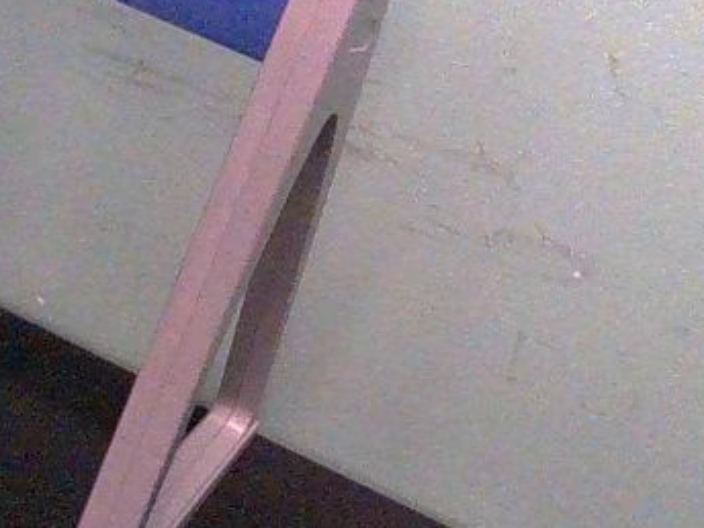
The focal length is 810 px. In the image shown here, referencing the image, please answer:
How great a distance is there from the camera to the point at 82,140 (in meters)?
0.430

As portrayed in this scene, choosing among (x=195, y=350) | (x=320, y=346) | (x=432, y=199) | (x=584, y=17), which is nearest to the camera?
(x=195, y=350)

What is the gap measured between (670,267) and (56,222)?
318 mm

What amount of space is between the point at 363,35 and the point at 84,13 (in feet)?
0.644

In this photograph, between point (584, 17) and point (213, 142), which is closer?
point (584, 17)

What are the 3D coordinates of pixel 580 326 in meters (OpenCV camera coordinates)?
(0.109, 0.031, 0.394)

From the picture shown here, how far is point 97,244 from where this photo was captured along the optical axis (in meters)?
0.443

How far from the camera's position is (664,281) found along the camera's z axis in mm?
380

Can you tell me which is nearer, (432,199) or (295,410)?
(432,199)

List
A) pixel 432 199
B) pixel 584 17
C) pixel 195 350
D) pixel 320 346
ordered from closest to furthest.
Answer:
pixel 195 350 < pixel 584 17 < pixel 432 199 < pixel 320 346

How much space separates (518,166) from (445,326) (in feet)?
0.280

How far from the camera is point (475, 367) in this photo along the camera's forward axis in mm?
410

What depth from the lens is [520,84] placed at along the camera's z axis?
375 millimetres

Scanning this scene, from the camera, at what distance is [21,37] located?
424mm

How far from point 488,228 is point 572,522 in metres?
0.162

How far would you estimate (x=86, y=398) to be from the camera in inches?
16.05

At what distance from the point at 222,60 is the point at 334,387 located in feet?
0.580

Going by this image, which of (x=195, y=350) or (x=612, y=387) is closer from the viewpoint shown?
(x=195, y=350)

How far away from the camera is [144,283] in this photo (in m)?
0.442

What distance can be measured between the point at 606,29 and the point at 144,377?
0.799 ft

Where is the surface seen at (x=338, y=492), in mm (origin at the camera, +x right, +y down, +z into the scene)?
(-7, 121, 416)

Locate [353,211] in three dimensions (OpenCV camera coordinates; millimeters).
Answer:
(0, -25, 406)

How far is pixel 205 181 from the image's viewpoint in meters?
0.421
